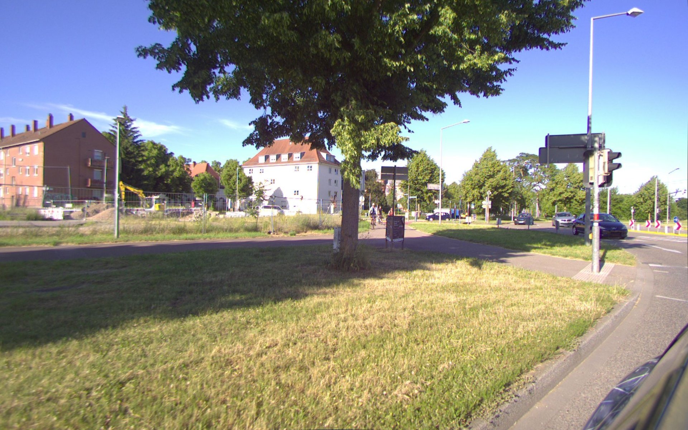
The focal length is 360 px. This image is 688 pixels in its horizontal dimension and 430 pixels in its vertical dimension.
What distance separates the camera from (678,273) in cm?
888

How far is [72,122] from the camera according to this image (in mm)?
49495

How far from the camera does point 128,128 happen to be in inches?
2563

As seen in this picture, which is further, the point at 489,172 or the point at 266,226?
the point at 489,172

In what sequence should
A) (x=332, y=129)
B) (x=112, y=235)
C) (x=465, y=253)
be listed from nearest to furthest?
(x=332, y=129), (x=465, y=253), (x=112, y=235)

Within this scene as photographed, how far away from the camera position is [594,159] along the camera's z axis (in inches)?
375

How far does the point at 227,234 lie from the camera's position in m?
16.0

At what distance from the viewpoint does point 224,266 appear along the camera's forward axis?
26.9ft

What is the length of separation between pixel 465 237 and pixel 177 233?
46.5 feet

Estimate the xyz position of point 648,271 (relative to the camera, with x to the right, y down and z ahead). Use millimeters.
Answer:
(8109, 1521, 9334)

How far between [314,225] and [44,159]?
46055 mm

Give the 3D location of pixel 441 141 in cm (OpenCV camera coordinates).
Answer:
(1029, -671, 3577)

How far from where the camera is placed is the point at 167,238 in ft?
45.6

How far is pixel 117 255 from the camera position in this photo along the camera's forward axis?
953 centimetres

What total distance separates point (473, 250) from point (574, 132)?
751cm

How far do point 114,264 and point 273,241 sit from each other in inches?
254

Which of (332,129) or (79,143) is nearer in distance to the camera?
(332,129)

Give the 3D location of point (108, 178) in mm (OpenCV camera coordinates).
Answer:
(-34906, -4708, 53658)

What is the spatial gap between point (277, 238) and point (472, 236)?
10155 mm

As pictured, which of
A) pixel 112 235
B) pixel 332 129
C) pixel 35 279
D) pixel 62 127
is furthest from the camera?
pixel 62 127

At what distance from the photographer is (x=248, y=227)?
18097 mm

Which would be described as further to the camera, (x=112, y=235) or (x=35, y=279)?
(x=112, y=235)

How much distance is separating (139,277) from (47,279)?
5.69ft
